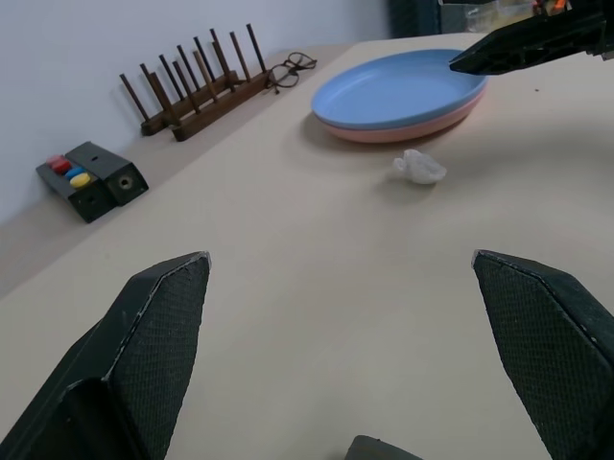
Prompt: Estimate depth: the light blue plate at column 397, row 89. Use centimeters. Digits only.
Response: 45.9

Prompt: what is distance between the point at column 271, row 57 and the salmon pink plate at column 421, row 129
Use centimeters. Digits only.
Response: 52.2

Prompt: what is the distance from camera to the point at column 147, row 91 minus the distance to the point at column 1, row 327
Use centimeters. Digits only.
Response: 28.0

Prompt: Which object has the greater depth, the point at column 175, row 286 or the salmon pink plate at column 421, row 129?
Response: salmon pink plate at column 421, row 129

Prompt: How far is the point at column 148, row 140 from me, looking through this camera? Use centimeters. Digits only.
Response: 59.6

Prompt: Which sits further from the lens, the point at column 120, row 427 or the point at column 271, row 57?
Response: point at column 271, row 57

